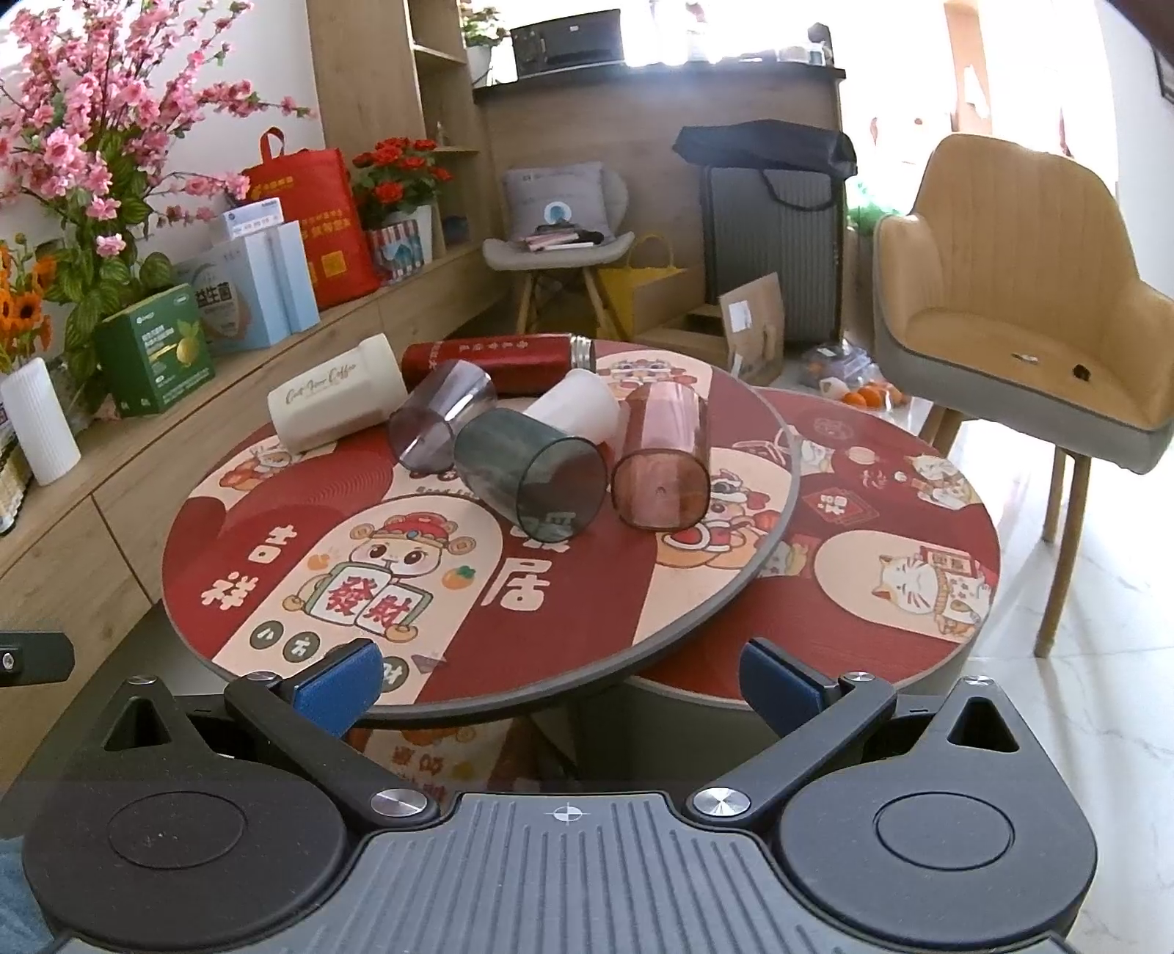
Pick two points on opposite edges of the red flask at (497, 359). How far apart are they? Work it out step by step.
Physical size ≈ 6.0 cm
Edge pixels: (497, 335), (498, 395)
Size in the image = √((498 − 497)² + (395 − 335)²) = 60 px
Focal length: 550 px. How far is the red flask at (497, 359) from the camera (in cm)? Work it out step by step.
Distance from the camera = focal length × physical size / size in the image = 550 × 6.0 / 60 = 55.0 cm
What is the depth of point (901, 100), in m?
2.323
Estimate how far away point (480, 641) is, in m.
0.281
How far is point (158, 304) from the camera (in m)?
0.666
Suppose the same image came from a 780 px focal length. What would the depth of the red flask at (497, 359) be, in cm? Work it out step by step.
Distance from the camera = focal length × physical size / size in the image = 780 × 6.0 / 60 = 78.0 cm
